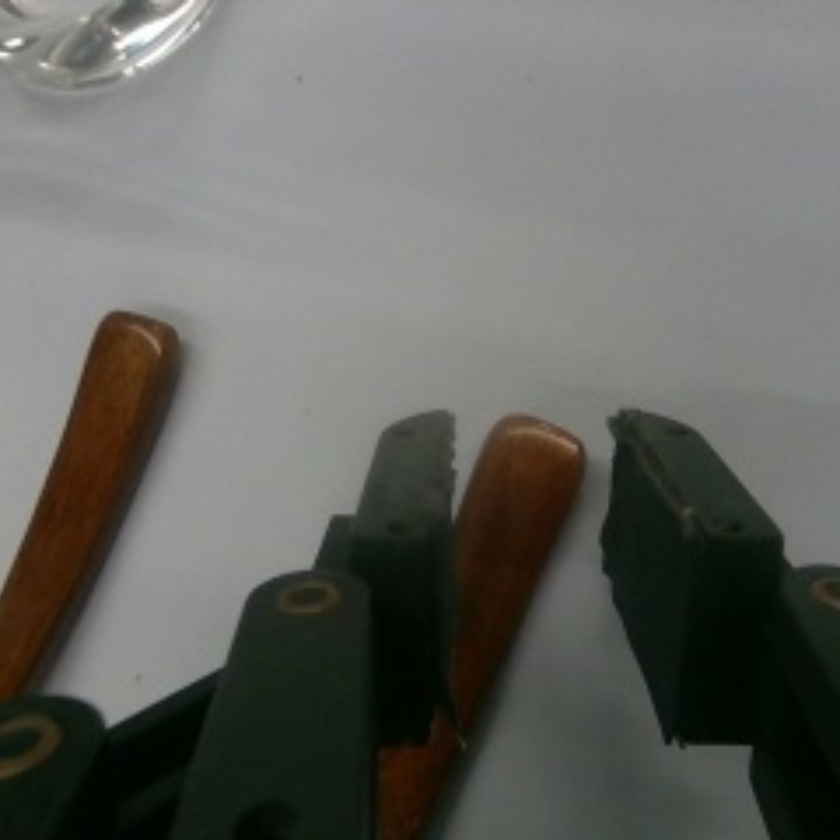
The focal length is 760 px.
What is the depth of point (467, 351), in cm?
12.7
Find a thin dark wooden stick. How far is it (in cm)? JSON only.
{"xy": [117, 411], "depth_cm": 12.9}
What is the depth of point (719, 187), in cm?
12.5
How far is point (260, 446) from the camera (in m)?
0.13
